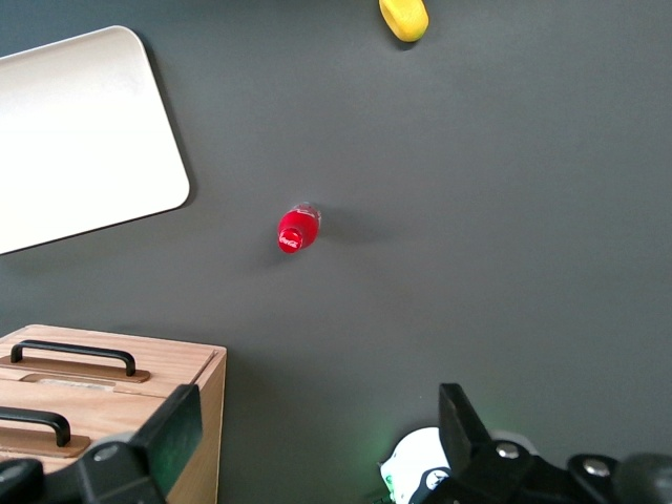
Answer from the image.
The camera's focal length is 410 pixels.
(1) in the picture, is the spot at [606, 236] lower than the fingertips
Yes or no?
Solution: No.
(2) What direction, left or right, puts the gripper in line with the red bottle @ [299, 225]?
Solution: I'd say left.
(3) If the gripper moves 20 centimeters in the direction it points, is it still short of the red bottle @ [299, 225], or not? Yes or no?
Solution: yes
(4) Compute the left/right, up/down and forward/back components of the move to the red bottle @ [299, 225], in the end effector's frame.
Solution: Go 4.2 centimeters to the left, 4.2 centimeters up and 34.9 centimeters forward.
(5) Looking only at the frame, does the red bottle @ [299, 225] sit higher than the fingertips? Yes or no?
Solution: Yes.
